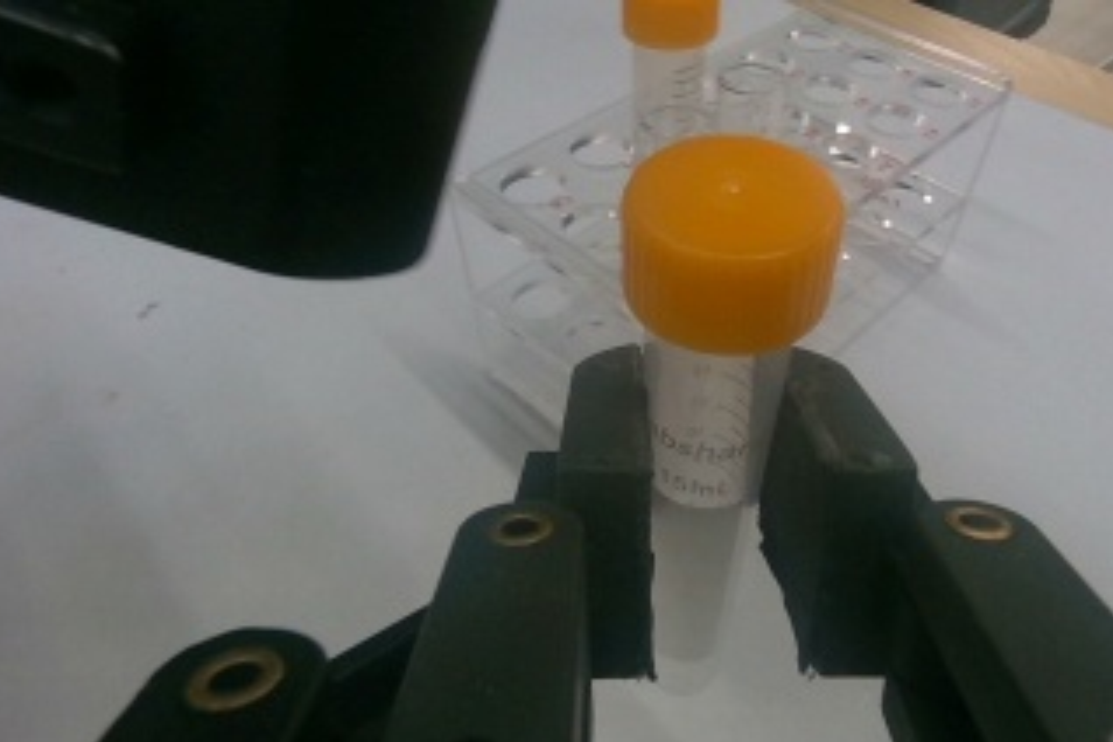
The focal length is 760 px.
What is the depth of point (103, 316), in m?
0.266
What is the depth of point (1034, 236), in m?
0.299
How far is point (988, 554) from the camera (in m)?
0.067
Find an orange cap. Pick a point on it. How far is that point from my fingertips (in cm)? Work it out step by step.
Where the fingertips would meet: pixel (710, 464), depth ≈ 11.2 cm
Orange cap: pixel (729, 204), depth ≈ 6.1 cm
Forward = object depth - fingertip depth = 6.1 - 11.2 = -5.1 cm
Right of the fingertips ≈ -0.2 cm
Down from the fingertips ≈ -2.4 cm
Distance = √(forward² + right² + down²) = √((-5.1)² + (-0.2)² + (-2.4)²) = 5.6 cm
